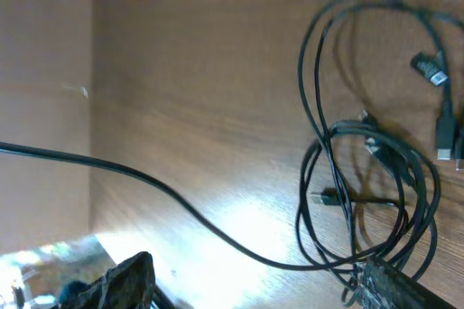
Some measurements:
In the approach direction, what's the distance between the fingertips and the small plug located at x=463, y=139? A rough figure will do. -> 12 centimeters
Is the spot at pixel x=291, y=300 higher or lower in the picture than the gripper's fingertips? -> lower
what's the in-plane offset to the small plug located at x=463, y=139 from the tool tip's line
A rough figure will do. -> 14 centimeters right; 0 centimeters up
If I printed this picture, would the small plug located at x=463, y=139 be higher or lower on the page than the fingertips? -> higher
